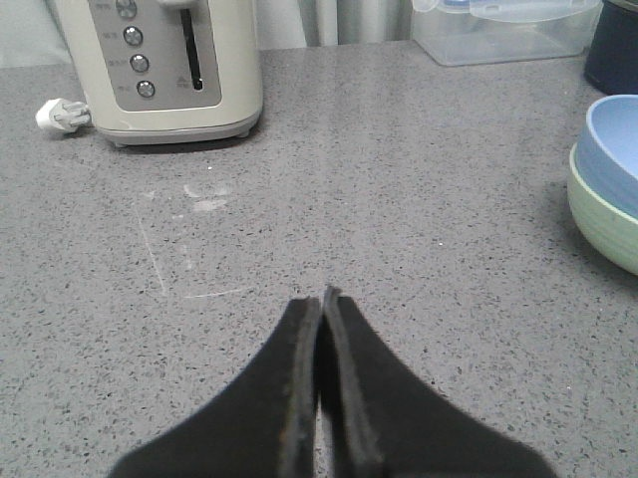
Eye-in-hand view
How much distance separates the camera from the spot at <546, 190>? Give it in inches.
15.1

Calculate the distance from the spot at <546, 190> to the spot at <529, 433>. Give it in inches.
8.3

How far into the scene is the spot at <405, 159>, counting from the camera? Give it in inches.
16.6

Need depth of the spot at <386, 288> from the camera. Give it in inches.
11.9

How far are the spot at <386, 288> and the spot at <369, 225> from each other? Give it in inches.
2.5

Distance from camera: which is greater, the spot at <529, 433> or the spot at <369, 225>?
spot at <369, 225>

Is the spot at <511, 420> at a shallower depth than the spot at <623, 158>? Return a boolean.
true

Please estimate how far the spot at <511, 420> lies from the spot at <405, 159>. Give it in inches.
9.4

